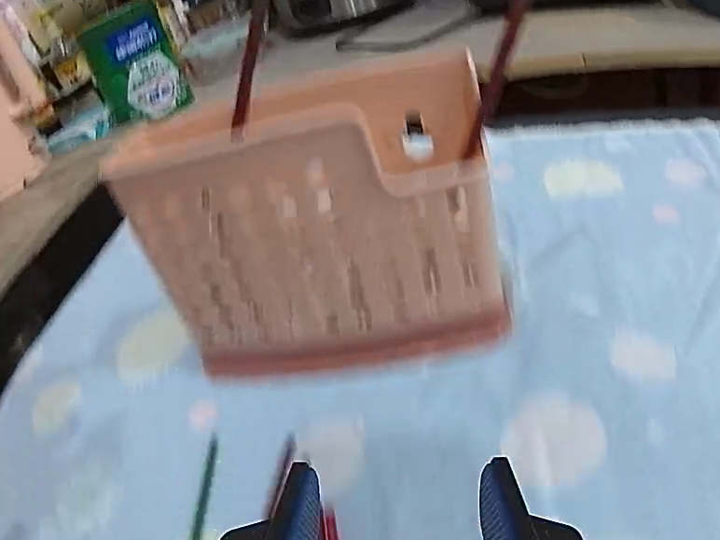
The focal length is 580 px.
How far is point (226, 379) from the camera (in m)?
0.340
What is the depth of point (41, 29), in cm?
88.0
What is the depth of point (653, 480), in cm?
22.8
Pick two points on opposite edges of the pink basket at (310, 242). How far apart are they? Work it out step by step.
Physical size ≈ 15.7 cm
Opposite edges: (281, 83), (330, 367)
Apparent size = √((330 - 281)² + (367 - 83)²) = 288 px
